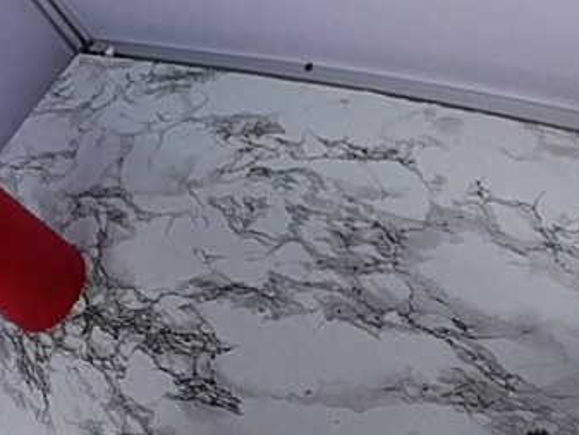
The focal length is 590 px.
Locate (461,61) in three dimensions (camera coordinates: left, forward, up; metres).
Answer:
(-0.159, 0.517, 0.142)

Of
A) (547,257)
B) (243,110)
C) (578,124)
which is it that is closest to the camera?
(547,257)

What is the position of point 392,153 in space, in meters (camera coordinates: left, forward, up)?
(-0.092, 0.522, 0.056)

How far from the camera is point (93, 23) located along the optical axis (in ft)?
2.753

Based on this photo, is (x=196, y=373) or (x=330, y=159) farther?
(x=330, y=159)

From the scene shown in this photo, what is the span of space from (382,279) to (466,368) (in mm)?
101

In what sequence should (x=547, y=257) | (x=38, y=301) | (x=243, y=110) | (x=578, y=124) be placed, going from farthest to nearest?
(x=243, y=110), (x=38, y=301), (x=578, y=124), (x=547, y=257)

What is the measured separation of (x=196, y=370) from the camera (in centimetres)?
47.7

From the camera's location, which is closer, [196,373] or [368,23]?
[196,373]

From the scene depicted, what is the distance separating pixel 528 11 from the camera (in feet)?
1.403

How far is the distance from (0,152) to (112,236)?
0.377 m

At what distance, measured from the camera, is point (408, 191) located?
496 mm

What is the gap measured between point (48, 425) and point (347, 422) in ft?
0.926

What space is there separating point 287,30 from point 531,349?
1.352 feet

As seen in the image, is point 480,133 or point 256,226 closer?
point 480,133

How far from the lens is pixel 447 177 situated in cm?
48.8

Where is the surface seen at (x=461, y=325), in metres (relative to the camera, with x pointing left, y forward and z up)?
(-0.125, 0.416, -0.079)

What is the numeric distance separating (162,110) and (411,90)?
296 millimetres

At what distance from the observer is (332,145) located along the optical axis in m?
0.556

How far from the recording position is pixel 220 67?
689 mm

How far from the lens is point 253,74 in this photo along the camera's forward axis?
66.4 centimetres

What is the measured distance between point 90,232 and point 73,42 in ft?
1.347

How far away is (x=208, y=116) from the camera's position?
64.4 centimetres
